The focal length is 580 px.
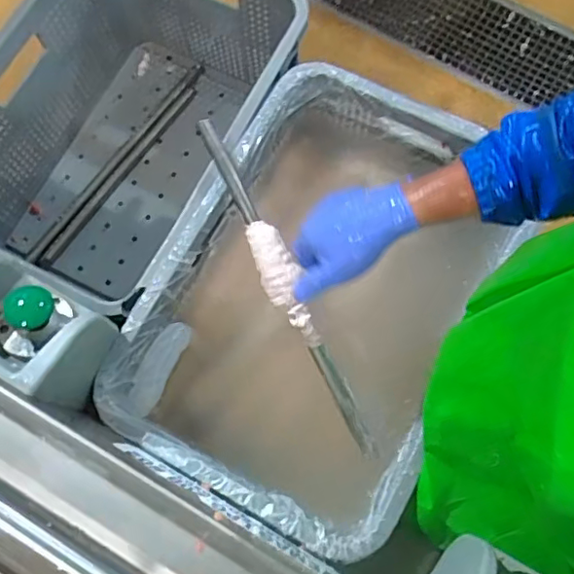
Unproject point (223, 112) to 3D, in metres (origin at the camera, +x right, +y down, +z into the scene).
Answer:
(-0.114, -0.313, 1.046)

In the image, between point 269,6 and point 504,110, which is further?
point 504,110

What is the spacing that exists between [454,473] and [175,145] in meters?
0.726

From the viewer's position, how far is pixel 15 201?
37.78 inches

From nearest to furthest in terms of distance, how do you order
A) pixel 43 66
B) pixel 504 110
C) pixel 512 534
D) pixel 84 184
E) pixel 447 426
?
1. pixel 447 426
2. pixel 512 534
3. pixel 43 66
4. pixel 84 184
5. pixel 504 110

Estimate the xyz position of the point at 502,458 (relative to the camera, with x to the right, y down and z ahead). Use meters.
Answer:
(0.194, 0.154, 0.525)

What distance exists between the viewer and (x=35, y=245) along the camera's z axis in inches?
38.29

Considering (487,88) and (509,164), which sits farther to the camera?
(487,88)

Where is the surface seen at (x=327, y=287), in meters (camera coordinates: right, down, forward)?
(0.039, 0.000, 0.568)

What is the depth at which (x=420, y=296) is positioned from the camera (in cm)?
78.4

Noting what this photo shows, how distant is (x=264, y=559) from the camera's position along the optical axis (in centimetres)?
48.3

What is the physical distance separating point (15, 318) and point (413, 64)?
4.844 feet

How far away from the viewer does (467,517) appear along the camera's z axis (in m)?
0.604

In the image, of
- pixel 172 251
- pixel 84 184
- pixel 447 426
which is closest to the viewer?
pixel 447 426

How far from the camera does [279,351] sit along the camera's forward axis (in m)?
0.806

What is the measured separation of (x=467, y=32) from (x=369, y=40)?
1.010 feet

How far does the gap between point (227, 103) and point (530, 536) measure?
2.709ft

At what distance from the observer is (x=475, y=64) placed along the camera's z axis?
5.703ft

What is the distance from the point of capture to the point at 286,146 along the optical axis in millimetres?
837

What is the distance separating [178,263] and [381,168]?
33.9cm

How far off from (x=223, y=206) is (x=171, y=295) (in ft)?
0.421

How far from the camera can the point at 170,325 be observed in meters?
0.747

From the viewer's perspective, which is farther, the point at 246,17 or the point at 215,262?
the point at 246,17
